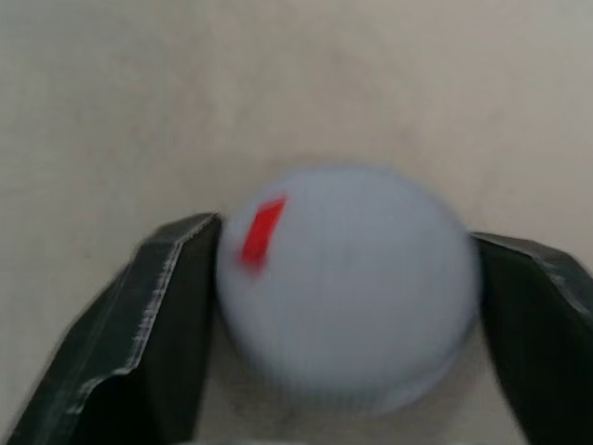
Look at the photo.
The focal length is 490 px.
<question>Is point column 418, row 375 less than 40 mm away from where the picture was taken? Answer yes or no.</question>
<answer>no</answer>
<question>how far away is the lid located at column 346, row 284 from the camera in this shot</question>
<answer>82 mm</answer>
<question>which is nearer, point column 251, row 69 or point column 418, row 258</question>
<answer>point column 418, row 258</answer>
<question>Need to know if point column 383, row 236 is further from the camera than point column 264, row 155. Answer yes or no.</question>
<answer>no</answer>
